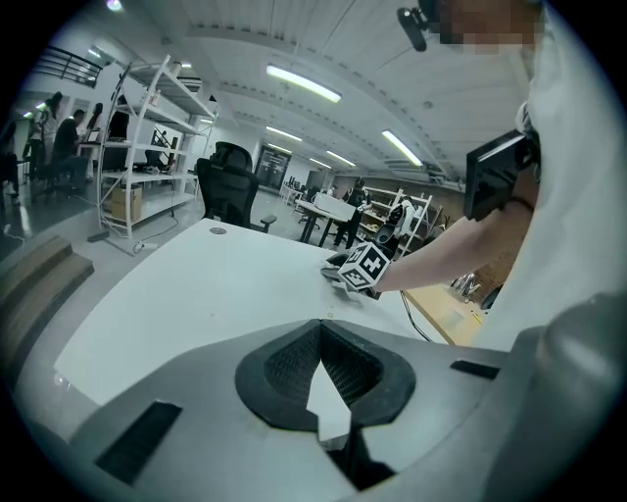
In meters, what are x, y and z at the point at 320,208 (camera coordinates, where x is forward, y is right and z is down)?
(2.427, 0.078, -0.679)

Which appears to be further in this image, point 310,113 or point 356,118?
point 310,113

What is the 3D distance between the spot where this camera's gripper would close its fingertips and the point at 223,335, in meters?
0.18

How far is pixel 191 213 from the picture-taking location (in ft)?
7.95

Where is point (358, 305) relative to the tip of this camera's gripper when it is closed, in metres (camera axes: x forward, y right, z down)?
(0.266, 0.104, 0.098)

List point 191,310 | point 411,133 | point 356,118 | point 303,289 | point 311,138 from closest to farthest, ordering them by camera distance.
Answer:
point 191,310 < point 303,289 < point 411,133 < point 356,118 < point 311,138

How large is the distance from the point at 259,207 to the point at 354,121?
11.425 ft

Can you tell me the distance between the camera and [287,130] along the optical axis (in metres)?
4.28

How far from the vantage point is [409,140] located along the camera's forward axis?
2477 millimetres

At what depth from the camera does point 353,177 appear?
17.735 feet

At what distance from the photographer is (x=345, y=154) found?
491.6cm

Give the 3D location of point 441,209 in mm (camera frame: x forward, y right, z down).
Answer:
(3022, 3155, -999)

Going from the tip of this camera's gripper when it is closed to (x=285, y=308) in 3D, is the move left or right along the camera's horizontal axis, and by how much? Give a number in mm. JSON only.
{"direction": "left", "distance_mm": 69}

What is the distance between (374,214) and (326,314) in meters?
4.75

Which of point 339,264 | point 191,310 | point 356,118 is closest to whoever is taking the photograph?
point 191,310

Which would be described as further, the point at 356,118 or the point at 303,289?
the point at 356,118

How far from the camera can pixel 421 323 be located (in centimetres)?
38.5

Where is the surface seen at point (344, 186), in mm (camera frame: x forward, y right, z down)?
(5734, 1149, -2537)

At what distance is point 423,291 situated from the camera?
66.7 centimetres

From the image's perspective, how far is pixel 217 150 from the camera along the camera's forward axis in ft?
2.37

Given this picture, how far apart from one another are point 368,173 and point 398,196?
233.8 centimetres

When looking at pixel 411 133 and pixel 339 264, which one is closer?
pixel 339 264

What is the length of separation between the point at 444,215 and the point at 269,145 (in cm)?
626.8

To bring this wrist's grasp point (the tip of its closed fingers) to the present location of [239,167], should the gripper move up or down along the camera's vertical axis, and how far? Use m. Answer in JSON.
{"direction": "up", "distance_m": 0.561}

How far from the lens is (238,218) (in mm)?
965

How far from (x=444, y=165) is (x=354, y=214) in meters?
2.47

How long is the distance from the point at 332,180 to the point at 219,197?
6.00 meters
